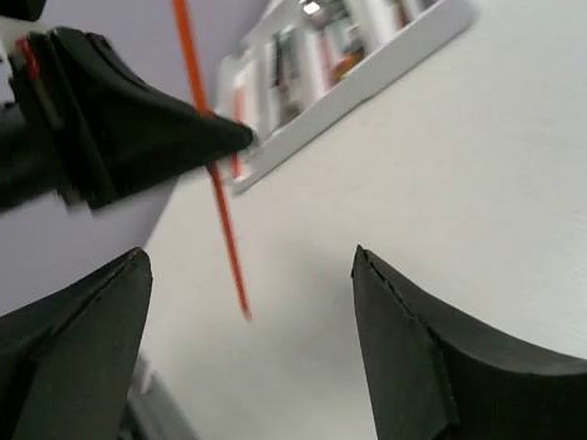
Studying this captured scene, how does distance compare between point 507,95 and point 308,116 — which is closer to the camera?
point 507,95

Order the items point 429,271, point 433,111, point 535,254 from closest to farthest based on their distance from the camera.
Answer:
point 535,254 < point 429,271 < point 433,111

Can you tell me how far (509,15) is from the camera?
1.449ft

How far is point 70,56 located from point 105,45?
43mm

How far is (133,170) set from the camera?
270 mm

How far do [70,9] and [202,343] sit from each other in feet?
1.71

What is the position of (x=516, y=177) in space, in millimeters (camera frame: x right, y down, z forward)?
(169, -32, 375)

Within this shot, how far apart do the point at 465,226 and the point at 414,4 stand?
282 millimetres

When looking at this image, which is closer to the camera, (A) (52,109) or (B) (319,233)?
(A) (52,109)

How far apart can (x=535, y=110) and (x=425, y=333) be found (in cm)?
35.8

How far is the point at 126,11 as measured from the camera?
740 mm

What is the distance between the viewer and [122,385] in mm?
122

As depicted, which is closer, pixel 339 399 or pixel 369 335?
pixel 369 335

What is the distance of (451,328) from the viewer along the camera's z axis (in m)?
0.09

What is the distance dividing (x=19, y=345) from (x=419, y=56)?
0.49 m

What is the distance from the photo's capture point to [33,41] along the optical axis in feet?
0.80

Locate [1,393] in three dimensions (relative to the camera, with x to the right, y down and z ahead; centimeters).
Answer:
(-4.1, 2.4, 6.7)

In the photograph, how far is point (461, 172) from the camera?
1.356 ft

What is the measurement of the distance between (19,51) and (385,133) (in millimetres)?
347

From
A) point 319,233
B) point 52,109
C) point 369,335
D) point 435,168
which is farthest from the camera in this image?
point 319,233

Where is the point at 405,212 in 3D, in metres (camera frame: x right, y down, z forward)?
(0.100, -0.007, 0.440)

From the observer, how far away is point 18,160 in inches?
10.49

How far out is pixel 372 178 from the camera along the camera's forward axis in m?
0.49
